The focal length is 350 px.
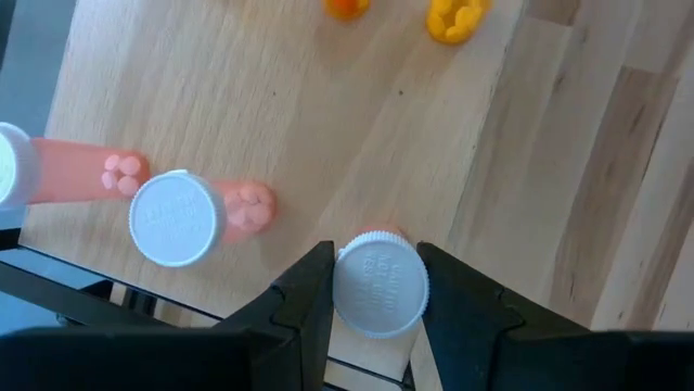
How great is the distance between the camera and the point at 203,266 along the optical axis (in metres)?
0.161

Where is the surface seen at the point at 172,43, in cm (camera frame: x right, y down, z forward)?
(-7.9, -6.9, 15.5)

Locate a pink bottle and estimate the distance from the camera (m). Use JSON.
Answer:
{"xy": [378, 285], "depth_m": 0.091}

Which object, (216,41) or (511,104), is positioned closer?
(216,41)

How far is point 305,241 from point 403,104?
72mm

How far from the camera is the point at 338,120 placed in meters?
0.149

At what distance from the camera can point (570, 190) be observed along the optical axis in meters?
0.280

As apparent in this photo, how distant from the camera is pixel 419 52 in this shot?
14.4cm

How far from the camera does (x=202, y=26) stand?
0.503 ft

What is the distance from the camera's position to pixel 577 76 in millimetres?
275

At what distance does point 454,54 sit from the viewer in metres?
0.142

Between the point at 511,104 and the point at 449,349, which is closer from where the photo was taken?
the point at 449,349

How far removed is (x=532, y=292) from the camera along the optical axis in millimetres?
287

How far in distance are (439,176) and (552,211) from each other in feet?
0.613

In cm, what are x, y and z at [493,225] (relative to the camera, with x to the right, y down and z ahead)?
(11.9, 2.2, 28.8)

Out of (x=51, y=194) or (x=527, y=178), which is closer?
(x=51, y=194)

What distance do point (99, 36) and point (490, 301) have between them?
0.638 ft

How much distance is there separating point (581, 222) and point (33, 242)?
36.0 cm

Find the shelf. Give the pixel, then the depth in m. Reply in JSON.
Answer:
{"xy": [324, 129], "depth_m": 0.150}
